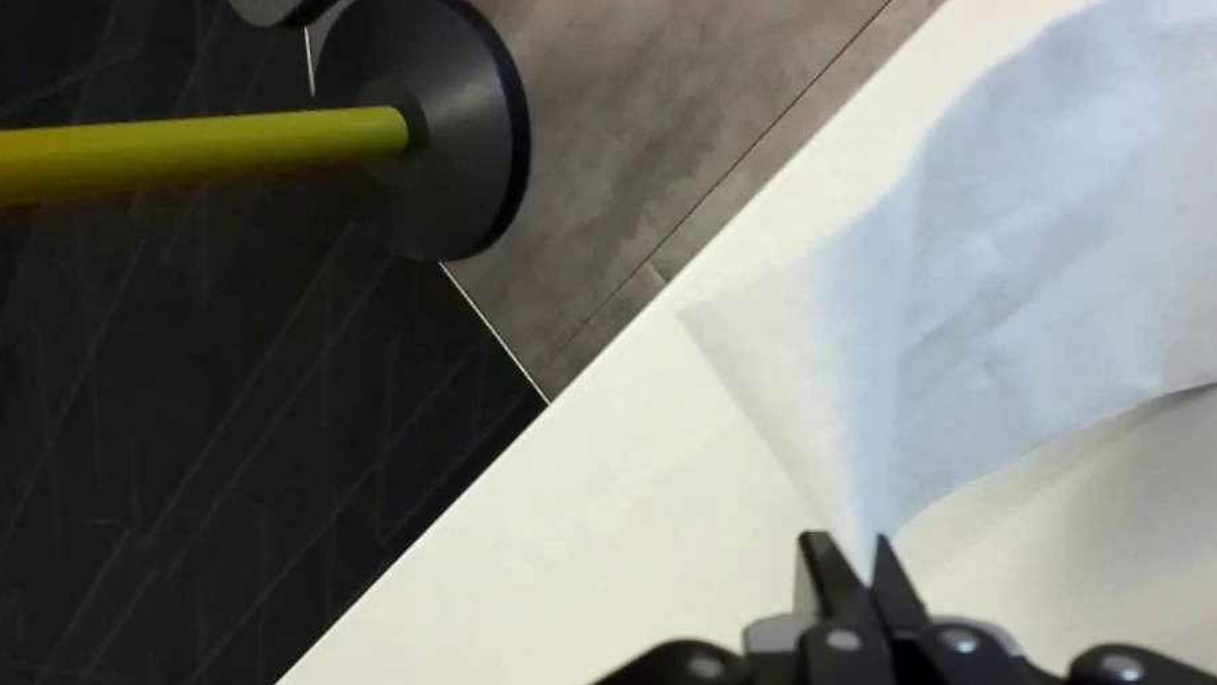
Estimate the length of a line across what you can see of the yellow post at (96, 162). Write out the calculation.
Actual size ≈ 6.2 cm
Endpoints: (93, 125), (100, 193)
Apparent size = √((100 − 93)² + (193 − 125)²) = 68 px
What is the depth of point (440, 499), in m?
1.697
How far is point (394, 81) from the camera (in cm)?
134.8
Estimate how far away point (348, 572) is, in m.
1.904
